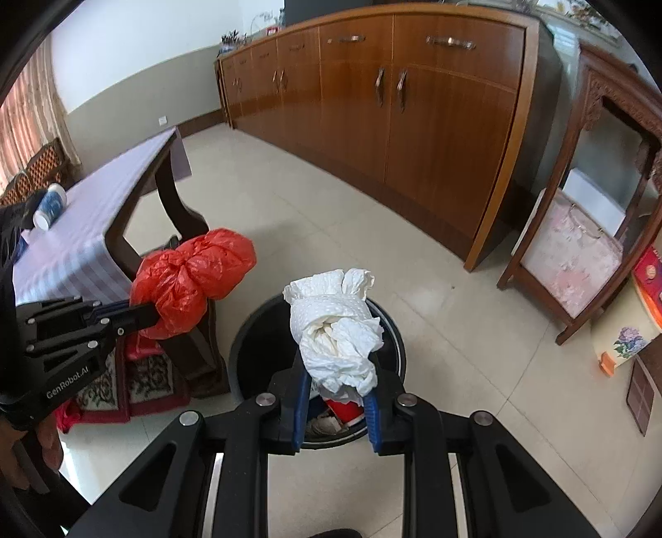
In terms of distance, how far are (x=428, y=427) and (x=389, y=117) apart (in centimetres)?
82.9

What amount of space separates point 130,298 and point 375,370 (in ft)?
0.56

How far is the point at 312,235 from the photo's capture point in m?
0.84

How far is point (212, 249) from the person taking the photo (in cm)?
16.1

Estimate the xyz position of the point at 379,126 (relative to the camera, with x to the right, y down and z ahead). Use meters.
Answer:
(0.150, -0.523, 0.711)

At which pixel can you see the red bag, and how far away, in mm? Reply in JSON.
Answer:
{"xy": [195, 282], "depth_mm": 150}

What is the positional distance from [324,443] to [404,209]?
792 mm

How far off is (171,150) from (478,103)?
78.7 cm

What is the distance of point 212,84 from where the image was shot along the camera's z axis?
5.819 feet

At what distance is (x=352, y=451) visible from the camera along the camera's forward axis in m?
0.43

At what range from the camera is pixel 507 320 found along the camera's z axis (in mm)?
600

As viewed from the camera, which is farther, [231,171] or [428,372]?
[231,171]

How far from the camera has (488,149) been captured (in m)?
0.47

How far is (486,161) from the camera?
489 millimetres

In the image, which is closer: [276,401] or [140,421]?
[276,401]

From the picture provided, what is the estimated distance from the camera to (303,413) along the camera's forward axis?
0.253 feet

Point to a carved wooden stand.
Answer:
(556,200)

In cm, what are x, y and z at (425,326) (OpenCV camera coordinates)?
(23.3, 10.5, 60.9)

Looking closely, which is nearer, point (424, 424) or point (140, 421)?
point (424, 424)
